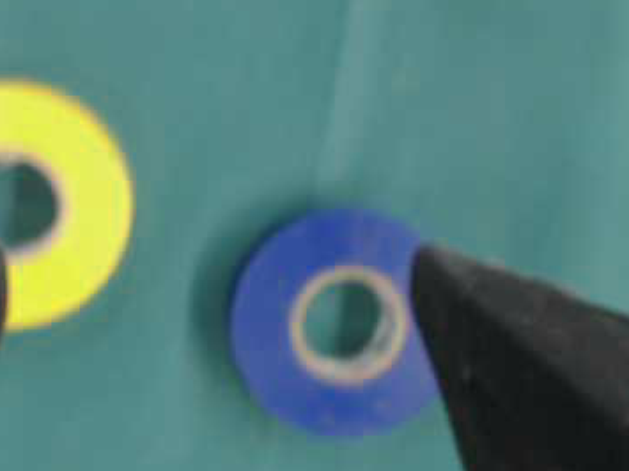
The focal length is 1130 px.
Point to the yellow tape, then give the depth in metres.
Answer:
(96, 192), 0.344 metres

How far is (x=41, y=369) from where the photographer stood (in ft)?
1.186

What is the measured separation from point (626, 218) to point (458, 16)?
0.303ft

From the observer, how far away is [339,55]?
0.375 metres

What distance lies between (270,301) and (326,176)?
0.048 m

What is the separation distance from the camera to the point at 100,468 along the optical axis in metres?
0.369

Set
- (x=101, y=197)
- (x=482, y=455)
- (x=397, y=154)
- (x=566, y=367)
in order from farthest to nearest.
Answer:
(x=397, y=154), (x=101, y=197), (x=482, y=455), (x=566, y=367)

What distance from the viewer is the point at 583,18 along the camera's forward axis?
0.394m

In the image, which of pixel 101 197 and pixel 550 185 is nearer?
pixel 101 197

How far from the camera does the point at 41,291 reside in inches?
13.50

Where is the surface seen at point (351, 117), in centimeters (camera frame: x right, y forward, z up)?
(1.2, 37.8, 3.9)

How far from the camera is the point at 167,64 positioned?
0.362 metres

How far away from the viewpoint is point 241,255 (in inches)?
14.68

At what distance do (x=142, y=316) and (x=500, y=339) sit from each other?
0.806ft

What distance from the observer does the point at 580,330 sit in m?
0.124

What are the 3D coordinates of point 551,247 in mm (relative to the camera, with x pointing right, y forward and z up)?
(81, 398, -4)

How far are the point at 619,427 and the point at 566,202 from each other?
0.300 meters

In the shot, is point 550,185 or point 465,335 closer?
point 465,335
